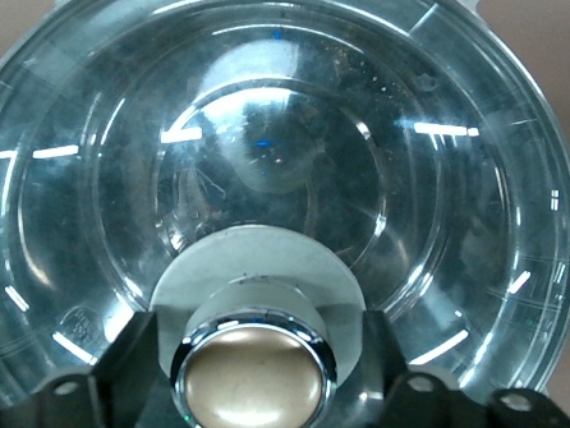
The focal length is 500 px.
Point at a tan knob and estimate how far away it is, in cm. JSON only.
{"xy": [253, 382], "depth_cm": 13.4}
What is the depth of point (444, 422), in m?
0.10
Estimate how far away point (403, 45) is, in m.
0.19
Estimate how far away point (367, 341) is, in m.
0.14
